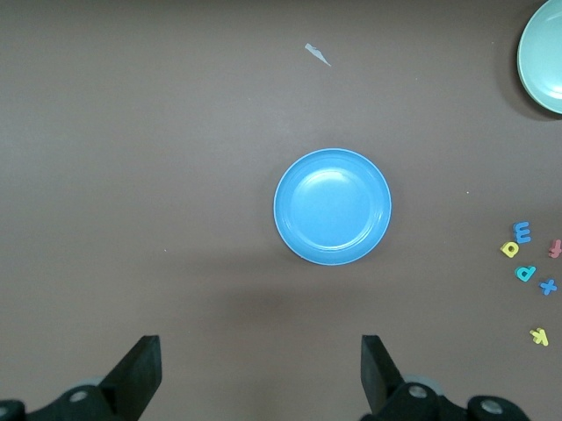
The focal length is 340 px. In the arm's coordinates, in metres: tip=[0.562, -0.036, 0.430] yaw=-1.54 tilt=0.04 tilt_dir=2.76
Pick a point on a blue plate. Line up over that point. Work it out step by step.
Blue plate: pixel (332, 206)
Spot straight below the gripper: (282, 219)
Gap right in the picture ≈ 0.086 m
Gap up in the picture ≈ 0.020 m
Picture right, in the arm's axes = (cos(yaw), sin(yaw)) = (cos(-1.54), sin(-1.54)) = (0.031, -1.000)
Picture up, in the arm's axes = (-sin(yaw), cos(yaw)) = (1.000, 0.031)
Move = gap right × picture right + gap up × picture up = 0.086 × (0.031, -1.000) + 0.020 × (1.000, 0.031) = (0.023, -0.085) m
Target = tip + move = (0.562, -0.036) + (0.023, -0.085) = (0.585, -0.121) m
Distance to move = √(0.023² + (-0.085)²) = 0.088 m
Already lined up (within 0.02 m)? 0.088 ≥ 0.02, so no
